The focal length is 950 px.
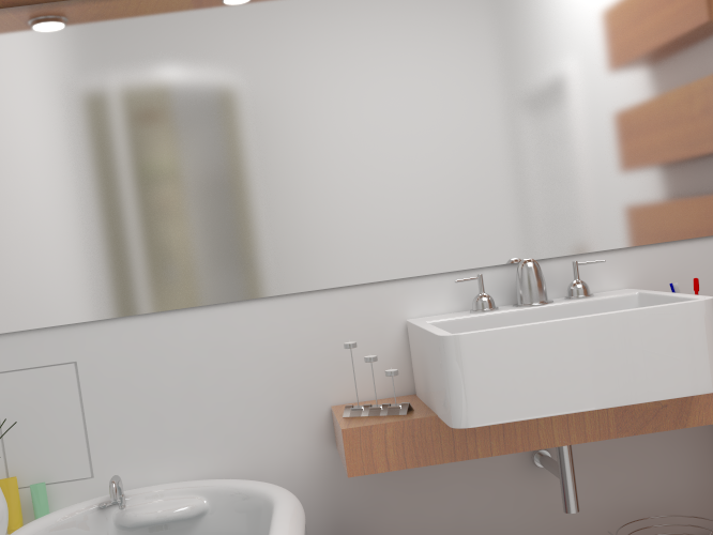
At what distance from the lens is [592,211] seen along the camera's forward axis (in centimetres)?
275

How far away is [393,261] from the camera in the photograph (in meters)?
2.70

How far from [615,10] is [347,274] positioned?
107cm

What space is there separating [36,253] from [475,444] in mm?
1298

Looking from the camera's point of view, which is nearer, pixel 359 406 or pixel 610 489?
pixel 359 406

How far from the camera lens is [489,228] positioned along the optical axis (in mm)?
2726

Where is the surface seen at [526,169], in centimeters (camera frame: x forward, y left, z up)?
(273, -48, 28)

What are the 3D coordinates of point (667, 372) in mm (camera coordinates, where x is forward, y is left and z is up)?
(2223, -716, -244)

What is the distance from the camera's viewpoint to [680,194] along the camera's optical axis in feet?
9.11

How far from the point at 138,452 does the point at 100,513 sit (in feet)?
0.72

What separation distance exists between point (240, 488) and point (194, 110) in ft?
3.42

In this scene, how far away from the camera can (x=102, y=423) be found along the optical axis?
2633 mm

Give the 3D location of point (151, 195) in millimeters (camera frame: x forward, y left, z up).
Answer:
(2628, 572, 201)

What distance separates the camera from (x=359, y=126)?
268 cm

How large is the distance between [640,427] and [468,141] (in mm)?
907

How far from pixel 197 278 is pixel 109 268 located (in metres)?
0.25

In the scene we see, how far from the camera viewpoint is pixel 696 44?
2775mm

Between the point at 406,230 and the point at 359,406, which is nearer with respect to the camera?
the point at 359,406

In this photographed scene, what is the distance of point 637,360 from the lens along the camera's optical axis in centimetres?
221

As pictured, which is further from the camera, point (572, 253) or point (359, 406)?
point (572, 253)

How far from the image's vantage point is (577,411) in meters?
2.20
